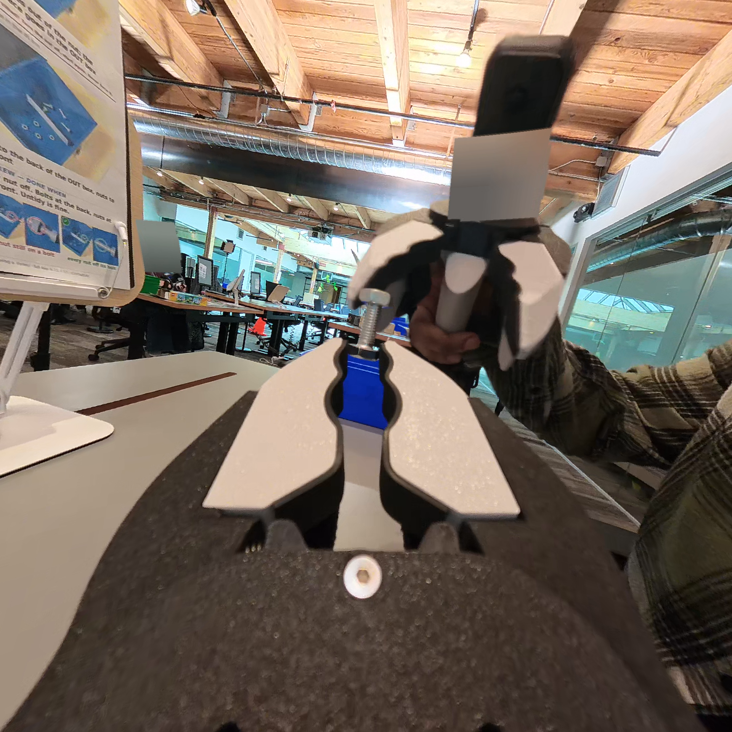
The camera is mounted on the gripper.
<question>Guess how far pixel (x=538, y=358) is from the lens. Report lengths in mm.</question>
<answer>283mm</answer>
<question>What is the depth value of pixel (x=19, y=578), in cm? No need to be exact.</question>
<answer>18cm</answer>
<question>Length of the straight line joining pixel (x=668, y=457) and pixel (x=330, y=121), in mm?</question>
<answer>4943mm</answer>
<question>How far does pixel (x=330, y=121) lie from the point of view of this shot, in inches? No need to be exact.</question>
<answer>156in</answer>
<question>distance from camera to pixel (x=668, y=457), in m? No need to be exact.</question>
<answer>0.32m</answer>
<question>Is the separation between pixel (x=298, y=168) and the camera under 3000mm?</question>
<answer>Nope</answer>
